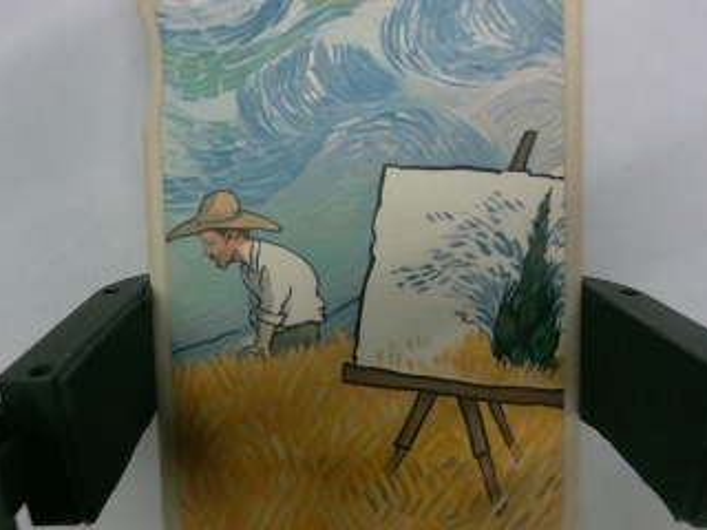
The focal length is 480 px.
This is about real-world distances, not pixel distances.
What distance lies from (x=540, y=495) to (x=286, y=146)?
2.88 inches

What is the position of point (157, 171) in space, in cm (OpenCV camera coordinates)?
(-3.2, -1.6, 7.7)

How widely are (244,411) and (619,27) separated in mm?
105

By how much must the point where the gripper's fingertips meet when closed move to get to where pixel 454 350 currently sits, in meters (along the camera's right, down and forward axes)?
(0.014, 0.006, -0.034)

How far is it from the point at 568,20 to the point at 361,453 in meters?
0.08

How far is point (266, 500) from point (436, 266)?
0.05 meters

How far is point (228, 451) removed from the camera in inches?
3.08

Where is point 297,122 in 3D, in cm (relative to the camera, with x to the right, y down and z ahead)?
(-0.9, -2.3, 7.6)

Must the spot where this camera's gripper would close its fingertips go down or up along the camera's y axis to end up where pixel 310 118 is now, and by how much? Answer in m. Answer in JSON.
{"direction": "up", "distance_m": 0.031}

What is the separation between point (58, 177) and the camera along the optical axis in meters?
0.09

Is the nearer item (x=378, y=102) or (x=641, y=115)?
(x=378, y=102)

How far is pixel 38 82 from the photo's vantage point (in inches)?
3.66

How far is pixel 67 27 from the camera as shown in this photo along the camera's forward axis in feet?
0.30

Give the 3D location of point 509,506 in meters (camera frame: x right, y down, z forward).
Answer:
(0.027, 0.042, 0.084)

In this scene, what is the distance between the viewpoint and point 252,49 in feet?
0.25

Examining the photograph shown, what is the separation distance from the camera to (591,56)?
0.330ft

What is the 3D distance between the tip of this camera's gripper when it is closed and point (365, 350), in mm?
36

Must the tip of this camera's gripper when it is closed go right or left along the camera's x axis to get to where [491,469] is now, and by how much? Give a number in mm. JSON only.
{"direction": "right", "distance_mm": 21}

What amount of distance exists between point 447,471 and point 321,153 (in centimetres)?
5.7

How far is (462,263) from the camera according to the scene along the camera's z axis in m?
0.08

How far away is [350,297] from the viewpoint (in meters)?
0.08

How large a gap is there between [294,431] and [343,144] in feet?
0.16

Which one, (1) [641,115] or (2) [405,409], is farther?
(1) [641,115]

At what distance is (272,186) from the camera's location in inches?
3.02
